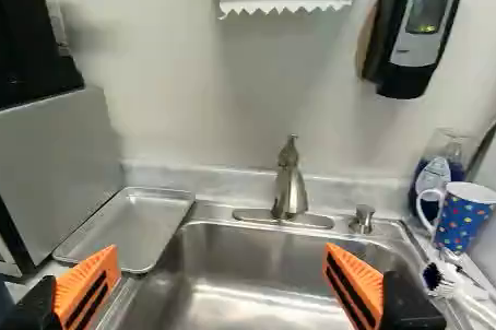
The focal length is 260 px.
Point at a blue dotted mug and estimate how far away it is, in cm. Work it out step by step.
Pixel: (469, 203)
Edge pixels: (433, 235), (470, 183)
Size in the image = √((470 − 433)² + (235 − 183)²) = 64 px
Physical size ≈ 13.0 cm
Distance from the camera = focal length × physical size ÷ size in the image = 260 × 13.0 ÷ 64 = 52.8 cm
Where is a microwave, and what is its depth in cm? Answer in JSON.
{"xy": [20, 173], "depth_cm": 46.0}
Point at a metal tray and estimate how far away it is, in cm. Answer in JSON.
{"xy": [139, 220], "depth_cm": 69.5}
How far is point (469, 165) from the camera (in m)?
0.588
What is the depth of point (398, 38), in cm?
46.5
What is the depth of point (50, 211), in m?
0.535
